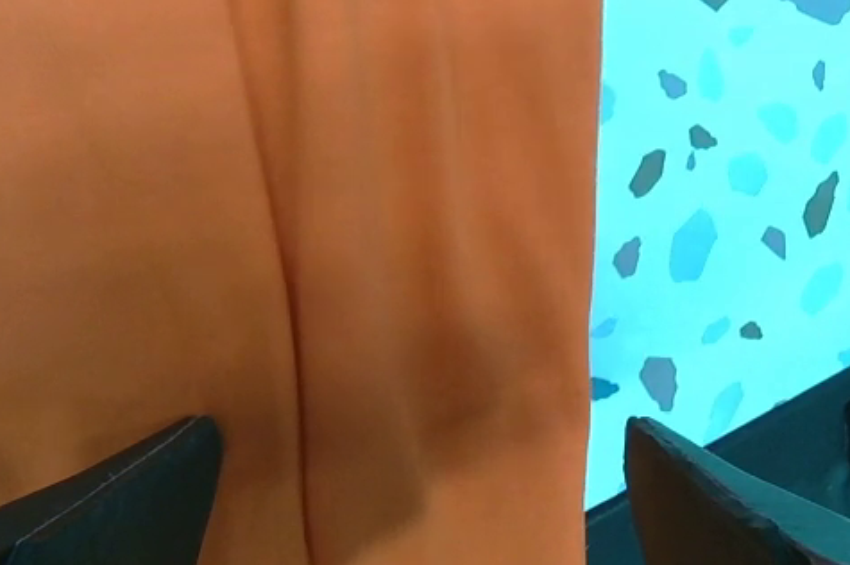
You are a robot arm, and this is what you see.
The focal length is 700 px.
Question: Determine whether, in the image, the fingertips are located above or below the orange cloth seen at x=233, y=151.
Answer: below

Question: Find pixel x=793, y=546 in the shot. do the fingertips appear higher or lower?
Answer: higher

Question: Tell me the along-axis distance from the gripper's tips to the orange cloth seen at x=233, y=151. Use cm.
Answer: 3.5 cm

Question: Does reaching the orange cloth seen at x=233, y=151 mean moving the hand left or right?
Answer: left

